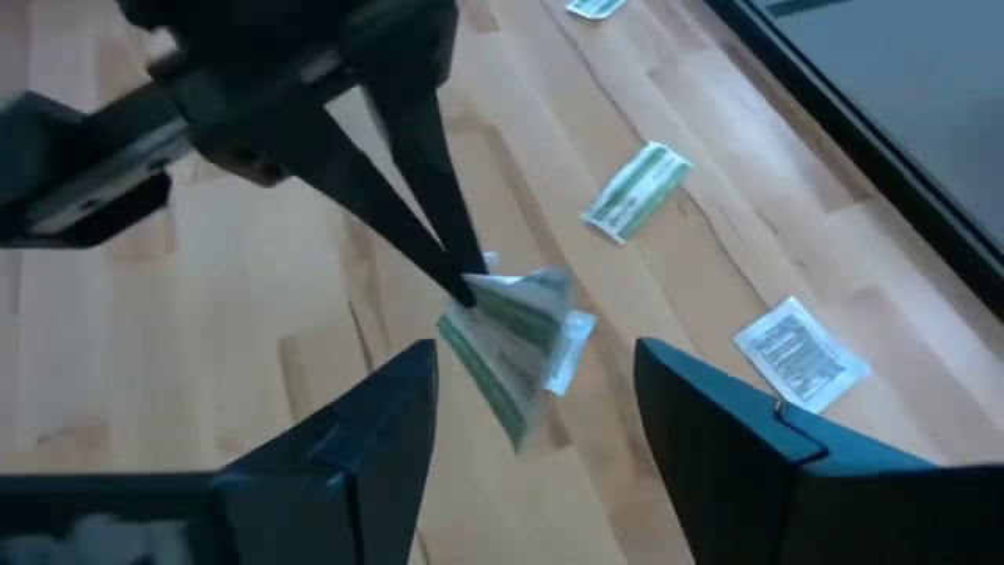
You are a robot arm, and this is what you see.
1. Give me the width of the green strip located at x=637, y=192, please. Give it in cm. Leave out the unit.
3.5
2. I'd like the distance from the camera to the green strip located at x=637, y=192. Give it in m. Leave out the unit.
0.340
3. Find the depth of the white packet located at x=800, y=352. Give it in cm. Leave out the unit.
29.1
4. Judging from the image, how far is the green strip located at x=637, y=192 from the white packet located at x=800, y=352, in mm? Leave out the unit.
137
